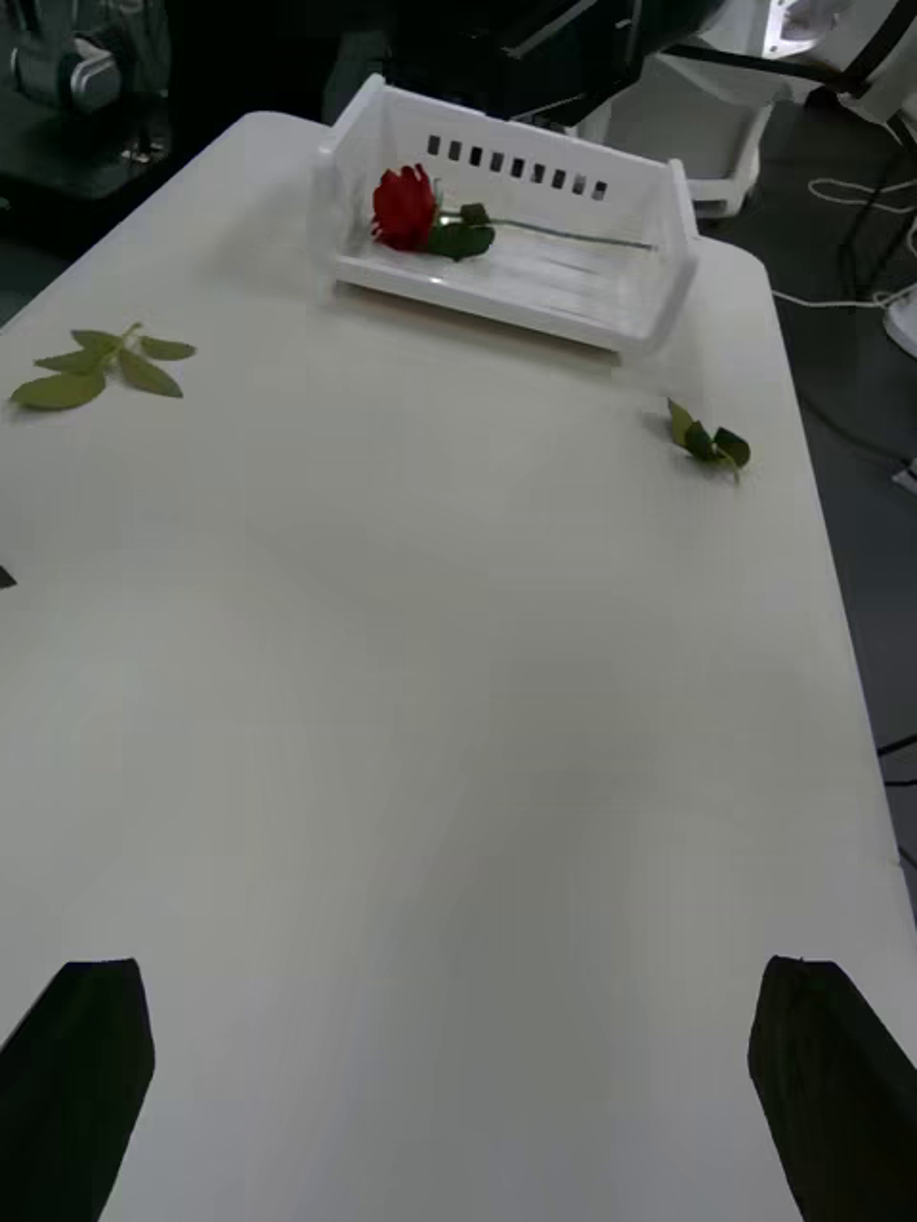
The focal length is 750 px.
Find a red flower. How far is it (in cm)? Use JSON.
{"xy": [405, 210], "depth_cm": 77.5}
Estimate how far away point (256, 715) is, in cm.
43.9
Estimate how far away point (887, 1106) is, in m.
0.078
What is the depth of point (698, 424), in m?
0.689
